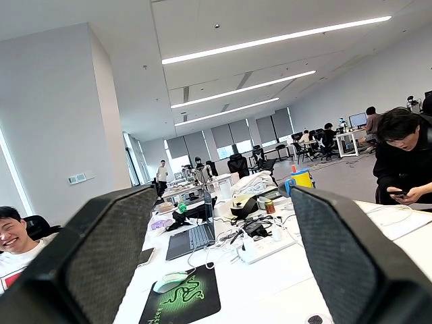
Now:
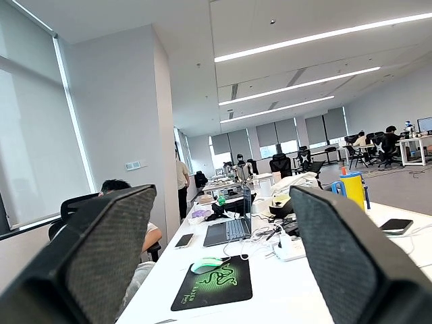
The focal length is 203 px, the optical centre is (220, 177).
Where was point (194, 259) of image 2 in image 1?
[156, 277]
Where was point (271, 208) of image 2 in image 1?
[232, 209]
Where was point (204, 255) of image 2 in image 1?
[167, 271]
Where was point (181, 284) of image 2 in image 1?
[143, 308]
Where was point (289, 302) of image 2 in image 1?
[257, 307]
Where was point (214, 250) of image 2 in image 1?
[178, 263]
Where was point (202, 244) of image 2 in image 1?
[164, 257]
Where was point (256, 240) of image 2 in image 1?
[220, 246]
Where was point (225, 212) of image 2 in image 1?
[187, 219]
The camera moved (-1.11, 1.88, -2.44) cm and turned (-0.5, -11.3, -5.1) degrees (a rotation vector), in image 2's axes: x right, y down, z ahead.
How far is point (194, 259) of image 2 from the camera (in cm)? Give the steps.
Same point in image 1: (156, 277)
Lens distortion: small
Without the rotation = (156, 277) rotated by (0.5, 11.3, 5.1) degrees = (190, 266)
Parallax in y = 266 - 259 = 7 px, too small to triangulate
Depth: about 90.0 cm
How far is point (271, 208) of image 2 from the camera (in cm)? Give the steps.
Same point in image 1: (232, 209)
Lens distortion: small
Without the rotation = (232, 209) rotated by (0.5, 11.3, 5.1) degrees = (270, 211)
Parallax in y = 211 - 208 = 3 px, too small to triangulate
Depth: about 133.4 cm
